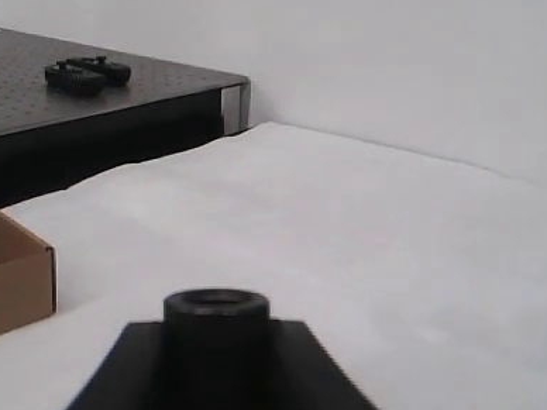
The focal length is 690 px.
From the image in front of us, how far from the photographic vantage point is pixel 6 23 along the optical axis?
132.3 centimetres

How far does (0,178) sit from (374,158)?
433mm

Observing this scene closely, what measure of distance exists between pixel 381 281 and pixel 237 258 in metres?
0.115

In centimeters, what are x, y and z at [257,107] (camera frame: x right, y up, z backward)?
(-2.4, 14.3, -101.8)

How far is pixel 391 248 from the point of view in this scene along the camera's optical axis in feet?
2.013

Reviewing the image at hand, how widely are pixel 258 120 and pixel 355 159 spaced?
227 mm

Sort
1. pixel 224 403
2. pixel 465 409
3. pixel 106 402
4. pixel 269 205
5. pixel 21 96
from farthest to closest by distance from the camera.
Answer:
pixel 21 96
pixel 269 205
pixel 465 409
pixel 224 403
pixel 106 402

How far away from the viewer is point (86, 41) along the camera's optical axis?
119.9 cm

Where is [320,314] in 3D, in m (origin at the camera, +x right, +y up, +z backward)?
(0.033, -0.078, -0.502)

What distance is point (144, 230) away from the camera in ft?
2.008

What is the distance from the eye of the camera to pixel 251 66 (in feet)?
3.287

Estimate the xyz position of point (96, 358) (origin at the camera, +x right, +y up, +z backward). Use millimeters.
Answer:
(-110, -96, -431)

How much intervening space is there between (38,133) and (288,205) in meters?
0.269

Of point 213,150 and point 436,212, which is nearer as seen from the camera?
point 436,212

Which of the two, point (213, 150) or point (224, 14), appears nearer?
point (213, 150)

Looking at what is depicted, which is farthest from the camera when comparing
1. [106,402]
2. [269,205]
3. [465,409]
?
[269,205]

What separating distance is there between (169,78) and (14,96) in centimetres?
23.2

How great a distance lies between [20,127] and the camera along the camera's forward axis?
69.2cm

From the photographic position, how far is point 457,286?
0.559 meters

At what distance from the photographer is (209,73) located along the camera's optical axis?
101.9 cm

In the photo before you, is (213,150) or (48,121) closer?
(48,121)

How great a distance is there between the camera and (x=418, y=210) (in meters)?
0.702

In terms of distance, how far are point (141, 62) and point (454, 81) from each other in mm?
481
